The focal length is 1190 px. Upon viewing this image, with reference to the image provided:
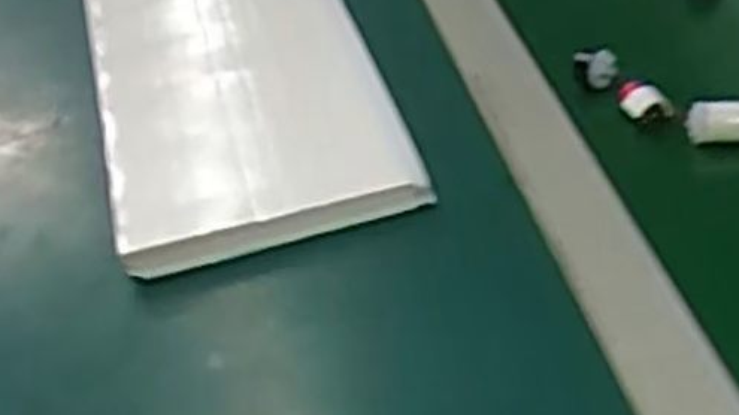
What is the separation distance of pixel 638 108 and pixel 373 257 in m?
0.166

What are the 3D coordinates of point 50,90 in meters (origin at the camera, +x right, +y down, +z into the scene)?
(-0.201, -0.074, 0.787)

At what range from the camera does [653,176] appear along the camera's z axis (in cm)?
64.2

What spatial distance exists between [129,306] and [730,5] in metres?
0.428

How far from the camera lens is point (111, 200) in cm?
61.7

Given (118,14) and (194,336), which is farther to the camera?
(118,14)

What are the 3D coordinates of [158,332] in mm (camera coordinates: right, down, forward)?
(-96, 57, 565)

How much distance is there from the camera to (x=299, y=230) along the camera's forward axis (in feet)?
1.987

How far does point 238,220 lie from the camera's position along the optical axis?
23.26 inches

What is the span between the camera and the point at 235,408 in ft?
1.721

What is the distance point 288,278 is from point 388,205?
0.061 metres

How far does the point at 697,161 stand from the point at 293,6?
11.41 inches

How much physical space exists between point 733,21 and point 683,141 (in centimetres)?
19.8

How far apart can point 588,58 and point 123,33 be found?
1.051ft

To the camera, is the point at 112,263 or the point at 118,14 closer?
the point at 112,263

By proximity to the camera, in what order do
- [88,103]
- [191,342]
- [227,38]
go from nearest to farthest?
[191,342], [88,103], [227,38]

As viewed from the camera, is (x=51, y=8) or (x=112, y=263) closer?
(x=112, y=263)

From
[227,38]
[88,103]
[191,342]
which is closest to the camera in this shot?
[191,342]

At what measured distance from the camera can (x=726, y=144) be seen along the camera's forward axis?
61.0 cm

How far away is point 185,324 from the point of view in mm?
558

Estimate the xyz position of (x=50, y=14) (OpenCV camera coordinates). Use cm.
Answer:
(-21.4, -13.1, 83.8)

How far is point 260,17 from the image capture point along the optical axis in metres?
0.792

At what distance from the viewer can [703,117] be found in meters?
0.604
